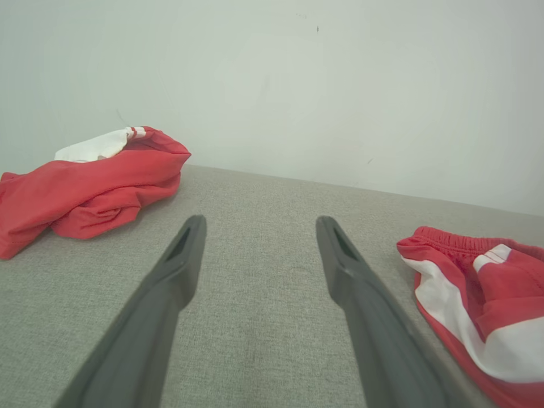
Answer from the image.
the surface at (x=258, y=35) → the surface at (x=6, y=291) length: 22 in.
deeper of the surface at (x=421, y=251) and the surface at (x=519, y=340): The surface at (x=421, y=251).
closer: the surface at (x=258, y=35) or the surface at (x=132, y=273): The surface at (x=132, y=273).
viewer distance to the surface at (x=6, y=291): 8 in.
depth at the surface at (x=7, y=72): 22 in.
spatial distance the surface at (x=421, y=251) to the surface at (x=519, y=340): 4 in.
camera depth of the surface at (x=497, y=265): 10 in.
